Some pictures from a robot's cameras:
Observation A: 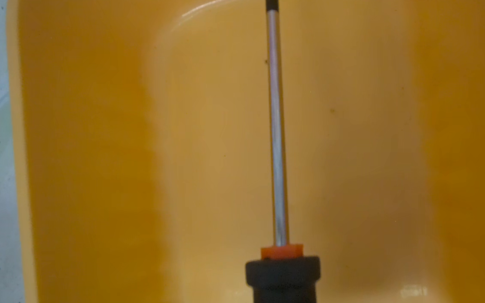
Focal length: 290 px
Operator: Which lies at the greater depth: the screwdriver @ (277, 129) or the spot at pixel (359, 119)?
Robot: the spot at pixel (359, 119)
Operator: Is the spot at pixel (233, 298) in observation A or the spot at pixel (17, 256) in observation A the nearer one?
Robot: the spot at pixel (233, 298) in observation A
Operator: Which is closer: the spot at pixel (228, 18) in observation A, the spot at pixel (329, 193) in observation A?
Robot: the spot at pixel (329, 193) in observation A
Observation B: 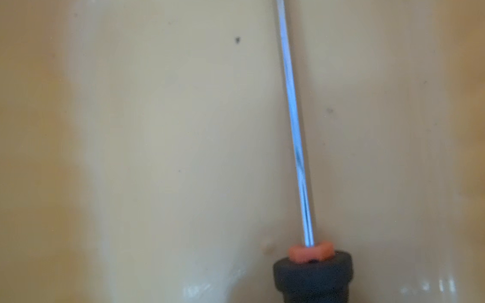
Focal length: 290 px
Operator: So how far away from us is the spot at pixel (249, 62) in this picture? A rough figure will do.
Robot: 11 cm
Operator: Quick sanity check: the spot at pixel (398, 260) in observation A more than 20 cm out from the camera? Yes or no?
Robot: no
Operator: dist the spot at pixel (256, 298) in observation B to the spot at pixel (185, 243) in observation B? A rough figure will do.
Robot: 3 cm
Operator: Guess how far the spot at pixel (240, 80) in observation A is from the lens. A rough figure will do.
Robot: 16 cm
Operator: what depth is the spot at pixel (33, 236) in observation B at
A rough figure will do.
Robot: 12 cm
